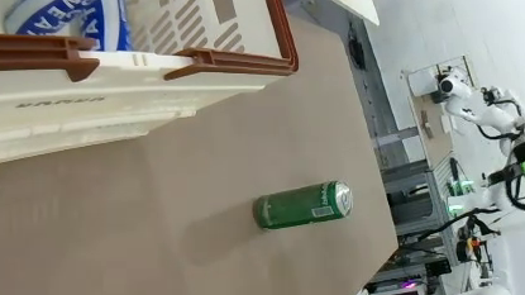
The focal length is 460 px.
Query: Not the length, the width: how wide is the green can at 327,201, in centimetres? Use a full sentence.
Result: The real width of the green can at 327,201 is roughly 4.8 centimetres.
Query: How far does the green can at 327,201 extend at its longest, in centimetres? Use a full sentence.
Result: The maximum extent of the green can at 327,201 is roughly 14.7 centimetres.
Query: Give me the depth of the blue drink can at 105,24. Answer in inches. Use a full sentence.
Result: From where the picture was taken, the blue drink can at 105,24 is about 15.7 inches away.
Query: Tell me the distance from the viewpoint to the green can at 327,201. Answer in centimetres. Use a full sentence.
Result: The camera sees the green can at 327,201 at a depth of 62.5 centimetres.
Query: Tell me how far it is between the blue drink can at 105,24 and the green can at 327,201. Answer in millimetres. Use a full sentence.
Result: A string stretched from the blue drink can at 105,24 to the green can at 327,201 would measure 364 millimetres.
